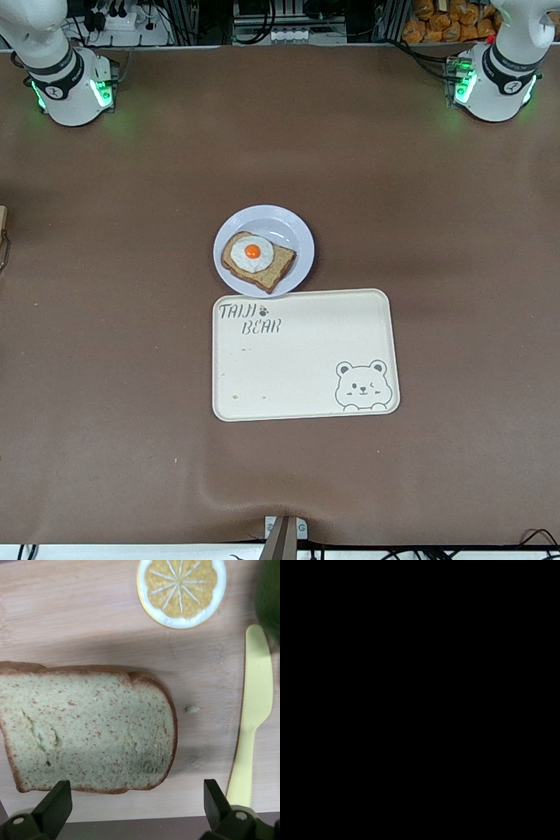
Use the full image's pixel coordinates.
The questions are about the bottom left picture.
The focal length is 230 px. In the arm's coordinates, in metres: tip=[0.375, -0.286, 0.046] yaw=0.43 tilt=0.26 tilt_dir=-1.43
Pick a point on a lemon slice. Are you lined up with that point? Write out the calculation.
Lemon slice: at (181, 583)
Where the gripper would land: (141, 764)
Gap right in the image ≈ 0.029 m
Gap up in the image ≈ 0.133 m
Image right, in the arm's axes = (cos(yaw), sin(yaw)) = (cos(0.43), sin(0.43)) = (0.909, 0.417)
Image up, in the arm's axes = (-sin(yaw), cos(yaw)) = (-0.417, 0.909)
Move = gap right × image right + gap up × image up = 0.029 × (0.909, 0.417) + 0.133 × (-0.417, 0.909) = (-0.029, 0.133) m
Goal = tip + move = (0.375, -0.286) + (-0.029, 0.133) = (0.346, -0.153) m
Length of the move = √((-0.029)² + 0.133²) = 0.136 m
Lined up (within 0.02 m)? 0.136 ≥ 0.02, so no
